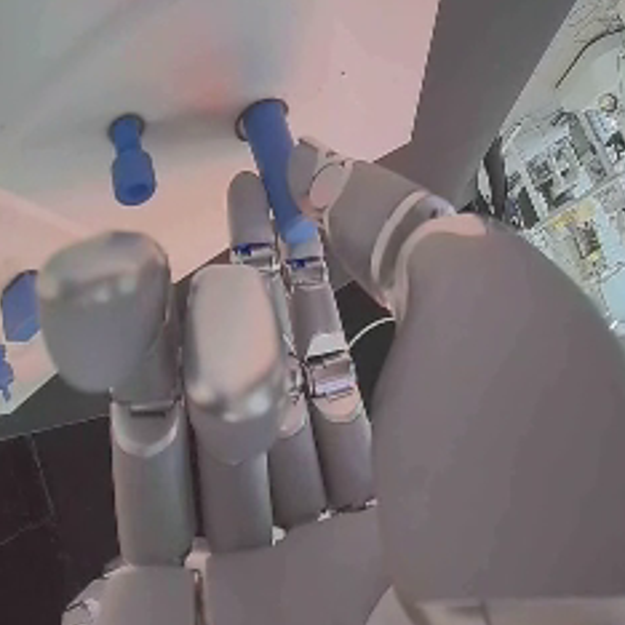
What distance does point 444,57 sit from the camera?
16.2 centimetres

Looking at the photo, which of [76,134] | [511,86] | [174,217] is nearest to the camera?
[76,134]

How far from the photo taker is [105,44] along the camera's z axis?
8.0 cm

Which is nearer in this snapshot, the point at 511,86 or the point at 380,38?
the point at 380,38

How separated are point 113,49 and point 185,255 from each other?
132mm

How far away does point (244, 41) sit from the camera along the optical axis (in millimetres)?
104

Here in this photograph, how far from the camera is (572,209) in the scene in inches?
101.40

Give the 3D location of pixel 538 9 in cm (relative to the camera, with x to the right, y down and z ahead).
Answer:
(12.1, -14.0, 14.7)

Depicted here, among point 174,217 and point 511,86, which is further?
point 511,86

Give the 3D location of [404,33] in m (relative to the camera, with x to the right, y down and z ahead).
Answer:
(0.036, -0.097, 0.134)

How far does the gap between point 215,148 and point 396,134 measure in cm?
12.7

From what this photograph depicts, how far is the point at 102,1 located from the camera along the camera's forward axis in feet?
0.229

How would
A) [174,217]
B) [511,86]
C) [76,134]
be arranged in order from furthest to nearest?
[511,86]
[174,217]
[76,134]

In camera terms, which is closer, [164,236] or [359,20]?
[359,20]

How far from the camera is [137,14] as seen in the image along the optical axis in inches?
3.07

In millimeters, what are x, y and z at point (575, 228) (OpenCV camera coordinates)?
(2389, -622, 2678)

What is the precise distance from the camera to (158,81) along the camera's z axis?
0.100 metres

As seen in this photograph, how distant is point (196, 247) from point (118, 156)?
11.0 cm

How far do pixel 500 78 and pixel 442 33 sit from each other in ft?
0.330

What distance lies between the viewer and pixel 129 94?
0.321 feet

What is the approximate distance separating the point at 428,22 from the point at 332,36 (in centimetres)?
5.0

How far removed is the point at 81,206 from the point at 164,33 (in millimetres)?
68

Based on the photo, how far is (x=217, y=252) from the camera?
9.08 inches
